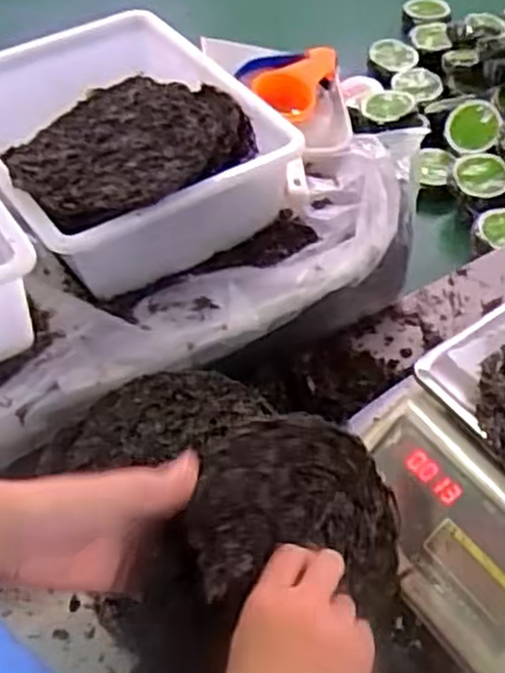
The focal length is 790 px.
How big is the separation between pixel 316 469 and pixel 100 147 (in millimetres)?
468

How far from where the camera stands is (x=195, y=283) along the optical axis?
0.867 m

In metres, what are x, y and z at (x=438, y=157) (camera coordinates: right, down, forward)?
(0.549, -0.523, 2.299)

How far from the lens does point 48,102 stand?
1.044m

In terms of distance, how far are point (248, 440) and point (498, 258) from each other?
0.700 metres

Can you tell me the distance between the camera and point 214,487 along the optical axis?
1.487 ft

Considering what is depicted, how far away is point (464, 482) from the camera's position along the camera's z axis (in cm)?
59.7

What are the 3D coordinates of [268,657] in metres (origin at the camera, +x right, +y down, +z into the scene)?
(0.009, 0.174, 0.418)

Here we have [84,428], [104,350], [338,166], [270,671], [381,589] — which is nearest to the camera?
[270,671]

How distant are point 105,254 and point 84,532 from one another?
1.544ft

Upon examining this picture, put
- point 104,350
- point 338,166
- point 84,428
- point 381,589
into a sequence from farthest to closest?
point 338,166 > point 104,350 > point 84,428 > point 381,589

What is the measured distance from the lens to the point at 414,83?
98.11 inches

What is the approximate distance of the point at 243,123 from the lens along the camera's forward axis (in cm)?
88.6

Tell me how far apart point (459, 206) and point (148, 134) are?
1491 millimetres

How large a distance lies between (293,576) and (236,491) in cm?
6.0

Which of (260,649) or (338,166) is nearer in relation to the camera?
(260,649)

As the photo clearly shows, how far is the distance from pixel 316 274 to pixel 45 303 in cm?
28.5

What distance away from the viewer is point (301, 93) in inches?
40.49

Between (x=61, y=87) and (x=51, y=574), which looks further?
(x=61, y=87)

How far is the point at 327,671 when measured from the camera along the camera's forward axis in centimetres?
41.3

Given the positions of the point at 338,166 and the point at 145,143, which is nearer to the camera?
the point at 145,143

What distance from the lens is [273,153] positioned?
2.723ft

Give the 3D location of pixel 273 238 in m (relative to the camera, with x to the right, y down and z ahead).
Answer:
(0.027, -0.108, 0.898)
